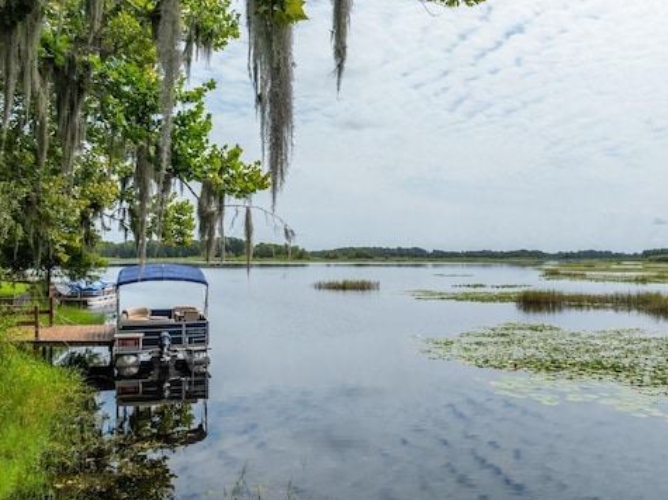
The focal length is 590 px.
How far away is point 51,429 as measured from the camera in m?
10.1

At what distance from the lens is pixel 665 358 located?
58.6 ft

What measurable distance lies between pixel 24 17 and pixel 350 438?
868 centimetres

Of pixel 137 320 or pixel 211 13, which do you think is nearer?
pixel 211 13

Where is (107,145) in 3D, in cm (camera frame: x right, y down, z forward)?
(-456, -211, 1196)

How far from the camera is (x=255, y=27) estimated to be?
537 centimetres

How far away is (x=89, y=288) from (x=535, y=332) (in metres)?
26.4

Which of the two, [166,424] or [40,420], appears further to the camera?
[166,424]

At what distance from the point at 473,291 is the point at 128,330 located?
38606mm

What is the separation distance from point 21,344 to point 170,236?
5755 mm

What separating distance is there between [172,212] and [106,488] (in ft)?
39.5

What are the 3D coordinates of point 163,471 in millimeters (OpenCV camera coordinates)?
(-2652, 3452, 9159)

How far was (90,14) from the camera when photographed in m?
7.11

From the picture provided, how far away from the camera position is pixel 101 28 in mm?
10774

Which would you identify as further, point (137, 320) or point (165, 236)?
point (165, 236)

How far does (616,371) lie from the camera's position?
16.4m

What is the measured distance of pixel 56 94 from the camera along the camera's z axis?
9.82m

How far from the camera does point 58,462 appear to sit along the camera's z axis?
347 inches

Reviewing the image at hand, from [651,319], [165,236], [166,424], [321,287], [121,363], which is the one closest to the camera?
[166,424]

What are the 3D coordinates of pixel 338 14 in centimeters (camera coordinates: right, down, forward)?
(4, -215, 542)

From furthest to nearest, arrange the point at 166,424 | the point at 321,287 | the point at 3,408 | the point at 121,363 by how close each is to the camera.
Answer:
the point at 321,287
the point at 121,363
the point at 166,424
the point at 3,408

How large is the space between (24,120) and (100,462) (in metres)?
6.35

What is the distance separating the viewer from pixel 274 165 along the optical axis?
544 centimetres
